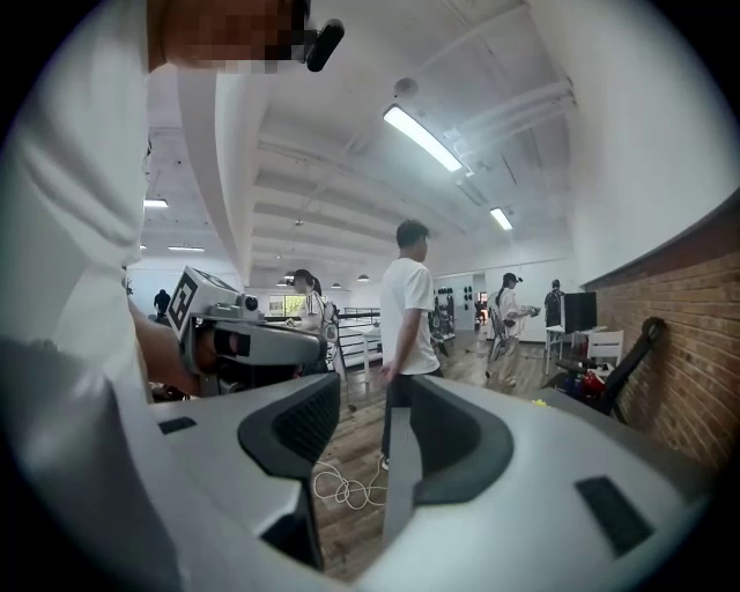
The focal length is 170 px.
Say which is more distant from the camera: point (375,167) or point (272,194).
point (272,194)
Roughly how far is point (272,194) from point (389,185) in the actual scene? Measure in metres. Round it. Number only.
2.6
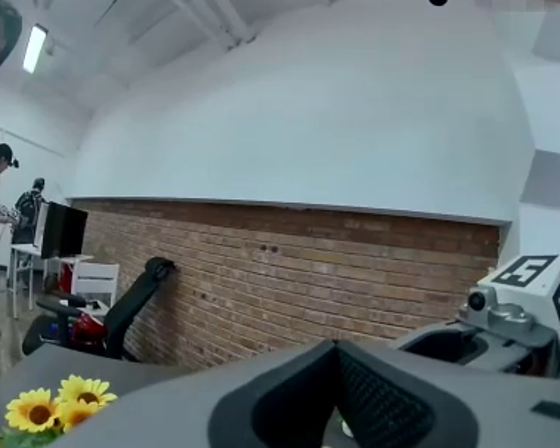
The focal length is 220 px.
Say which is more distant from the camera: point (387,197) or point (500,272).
point (387,197)
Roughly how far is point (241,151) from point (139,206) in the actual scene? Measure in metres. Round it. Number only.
1.3
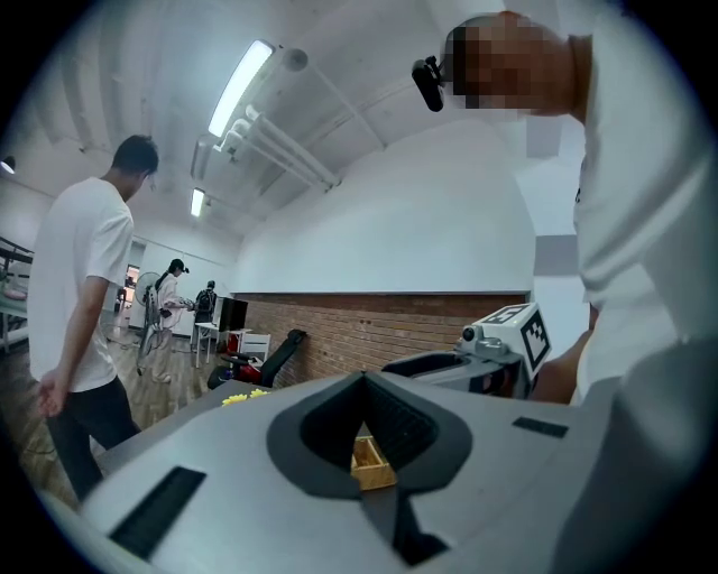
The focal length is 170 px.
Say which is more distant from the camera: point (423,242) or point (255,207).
point (255,207)
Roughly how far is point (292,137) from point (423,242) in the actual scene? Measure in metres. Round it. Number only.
2.0
